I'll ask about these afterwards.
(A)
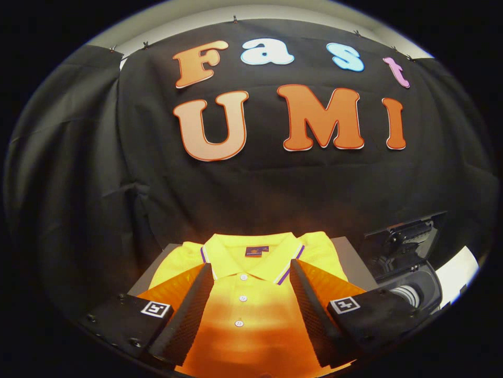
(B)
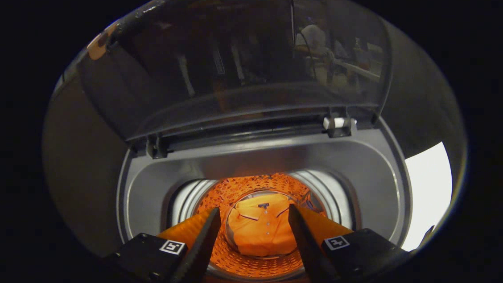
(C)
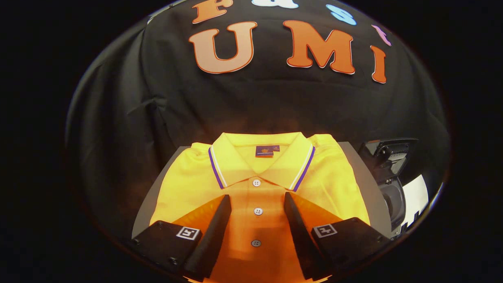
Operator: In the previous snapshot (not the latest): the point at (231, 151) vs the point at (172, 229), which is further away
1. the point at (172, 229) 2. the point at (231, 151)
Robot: 2
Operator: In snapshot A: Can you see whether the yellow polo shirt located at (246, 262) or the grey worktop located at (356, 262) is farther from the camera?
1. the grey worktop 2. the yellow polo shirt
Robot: 2
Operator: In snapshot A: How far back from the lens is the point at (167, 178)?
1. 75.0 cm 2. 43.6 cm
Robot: 1
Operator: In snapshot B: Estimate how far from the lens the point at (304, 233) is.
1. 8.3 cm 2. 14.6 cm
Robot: 1
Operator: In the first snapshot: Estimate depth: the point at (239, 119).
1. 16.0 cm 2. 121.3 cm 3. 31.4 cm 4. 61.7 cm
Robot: 4
